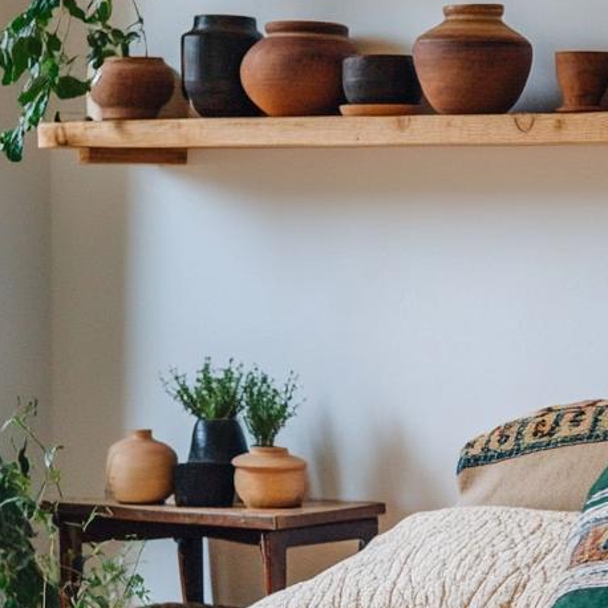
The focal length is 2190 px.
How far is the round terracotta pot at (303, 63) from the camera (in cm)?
383.0
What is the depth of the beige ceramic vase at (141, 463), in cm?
392.8
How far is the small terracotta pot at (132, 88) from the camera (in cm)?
400.8
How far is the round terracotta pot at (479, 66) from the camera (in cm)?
362.7
